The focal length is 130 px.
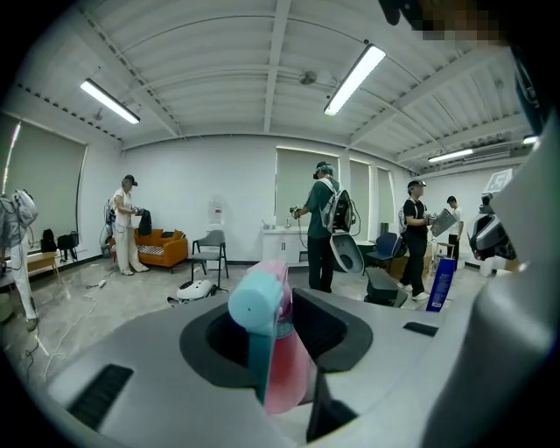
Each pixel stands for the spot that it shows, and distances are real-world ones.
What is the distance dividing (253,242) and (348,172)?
9.758ft

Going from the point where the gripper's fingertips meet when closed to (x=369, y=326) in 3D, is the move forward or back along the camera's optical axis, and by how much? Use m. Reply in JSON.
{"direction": "back", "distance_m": 0.066}

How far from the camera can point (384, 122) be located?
1698 millimetres

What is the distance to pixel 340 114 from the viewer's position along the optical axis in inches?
78.57

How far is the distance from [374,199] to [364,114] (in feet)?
7.492

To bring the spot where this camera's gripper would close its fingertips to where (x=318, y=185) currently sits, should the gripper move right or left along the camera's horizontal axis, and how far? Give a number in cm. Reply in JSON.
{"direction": "right", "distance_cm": 42.0}

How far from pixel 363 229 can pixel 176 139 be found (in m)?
5.485

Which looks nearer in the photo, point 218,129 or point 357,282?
point 357,282

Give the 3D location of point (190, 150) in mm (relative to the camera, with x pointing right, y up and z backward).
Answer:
(-2087, 1723, -2497)

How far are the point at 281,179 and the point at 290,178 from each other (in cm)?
23.4

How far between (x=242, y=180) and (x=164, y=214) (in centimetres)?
201.7

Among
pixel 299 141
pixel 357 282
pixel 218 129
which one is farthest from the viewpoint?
pixel 299 141

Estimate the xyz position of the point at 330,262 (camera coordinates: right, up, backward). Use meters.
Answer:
(0.628, -0.479, -1.552)

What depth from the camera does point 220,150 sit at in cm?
261.6

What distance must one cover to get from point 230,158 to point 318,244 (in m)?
2.568

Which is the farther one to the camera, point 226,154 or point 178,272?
point 226,154

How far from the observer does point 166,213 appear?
250.5 centimetres

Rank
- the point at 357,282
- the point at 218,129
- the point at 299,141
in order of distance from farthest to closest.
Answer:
the point at 299,141 → the point at 218,129 → the point at 357,282

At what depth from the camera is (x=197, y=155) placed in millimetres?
2535

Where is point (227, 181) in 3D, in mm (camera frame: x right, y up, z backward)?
(-1144, 917, -2679)

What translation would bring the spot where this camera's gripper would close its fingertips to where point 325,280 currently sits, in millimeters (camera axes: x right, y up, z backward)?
(580, -686, -1481)

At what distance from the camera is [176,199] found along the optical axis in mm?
2525

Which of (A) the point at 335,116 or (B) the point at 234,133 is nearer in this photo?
(A) the point at 335,116

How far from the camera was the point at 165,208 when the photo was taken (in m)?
2.495

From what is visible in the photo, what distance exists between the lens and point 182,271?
7.062 ft

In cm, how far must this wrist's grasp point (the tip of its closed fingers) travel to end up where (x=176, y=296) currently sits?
214.5

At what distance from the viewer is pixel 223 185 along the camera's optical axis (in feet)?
8.768
